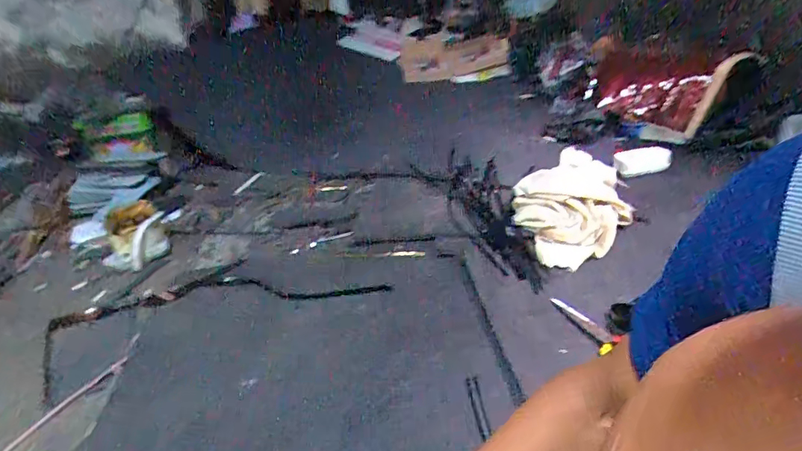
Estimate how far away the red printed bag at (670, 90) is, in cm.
131.3
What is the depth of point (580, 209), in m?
1.038
